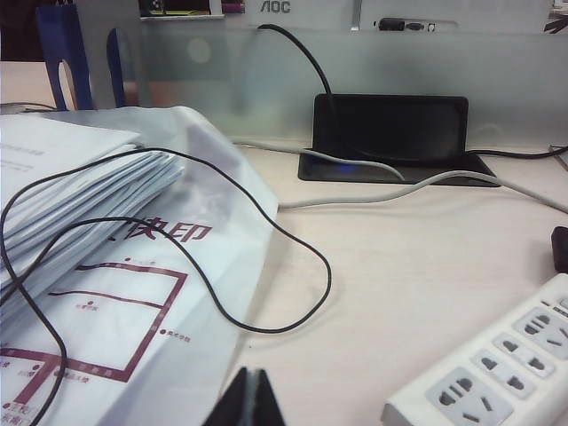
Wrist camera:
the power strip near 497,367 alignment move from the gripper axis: 12.9 cm to the right / 11.5 cm down.
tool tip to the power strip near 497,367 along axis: 10.1 cm.
